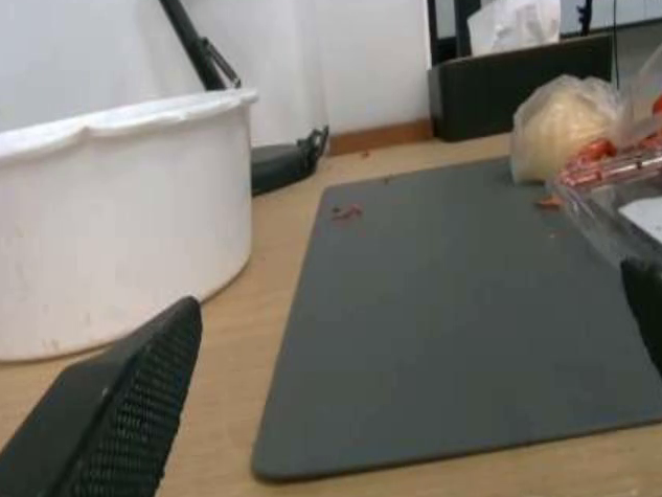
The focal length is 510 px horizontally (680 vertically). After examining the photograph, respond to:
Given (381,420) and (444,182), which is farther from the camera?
(444,182)

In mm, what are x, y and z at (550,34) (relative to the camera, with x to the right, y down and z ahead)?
(300, -219, 682)

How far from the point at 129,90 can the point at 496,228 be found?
62.8 cm

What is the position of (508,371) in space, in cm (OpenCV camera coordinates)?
(7.1, 3.7, 20.0)

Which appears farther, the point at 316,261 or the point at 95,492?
the point at 316,261

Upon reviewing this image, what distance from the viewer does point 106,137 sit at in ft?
0.86

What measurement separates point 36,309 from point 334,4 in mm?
532

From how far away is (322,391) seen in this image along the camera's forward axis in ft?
0.70

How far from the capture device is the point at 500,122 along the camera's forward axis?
0.66 metres

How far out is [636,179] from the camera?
0.35m

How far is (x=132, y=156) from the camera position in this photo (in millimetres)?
272

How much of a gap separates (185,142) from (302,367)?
122mm

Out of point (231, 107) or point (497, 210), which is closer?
point (231, 107)

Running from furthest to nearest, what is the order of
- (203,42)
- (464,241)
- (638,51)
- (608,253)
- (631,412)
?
(638,51)
(203,42)
(464,241)
(608,253)
(631,412)

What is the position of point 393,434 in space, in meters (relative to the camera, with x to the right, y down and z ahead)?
(0.023, 0.050, 0.182)

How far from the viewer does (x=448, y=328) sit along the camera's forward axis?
240 millimetres

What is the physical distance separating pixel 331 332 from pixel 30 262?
15.6 cm

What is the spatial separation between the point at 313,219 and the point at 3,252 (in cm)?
24.8

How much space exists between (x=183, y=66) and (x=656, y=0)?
7.899 feet

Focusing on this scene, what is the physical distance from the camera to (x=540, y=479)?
15.2cm

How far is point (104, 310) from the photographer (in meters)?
0.29

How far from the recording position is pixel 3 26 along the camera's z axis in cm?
77.8

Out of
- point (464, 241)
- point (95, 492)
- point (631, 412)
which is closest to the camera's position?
point (95, 492)
